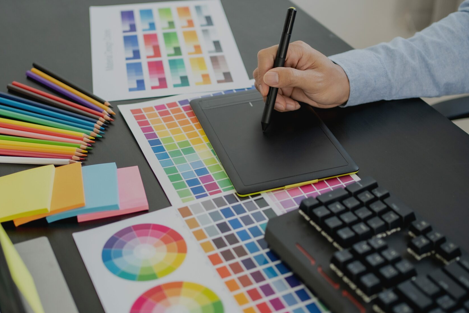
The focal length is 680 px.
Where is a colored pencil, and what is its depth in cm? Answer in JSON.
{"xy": [20, 133], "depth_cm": 82.6}
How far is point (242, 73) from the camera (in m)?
1.02
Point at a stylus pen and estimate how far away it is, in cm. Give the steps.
Pixel: (278, 64)
Opposite edges: (262, 131), (293, 6)
Apparent size = √((293 − 262)² + (131 − 6)²) = 129 px
Actual size ≈ 16.3 cm
Distance from the camera = focal length × actual size / apparent size = 680 × 16.3 / 129 = 85.9 cm
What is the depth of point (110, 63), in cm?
101.8
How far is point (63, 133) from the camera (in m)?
0.84
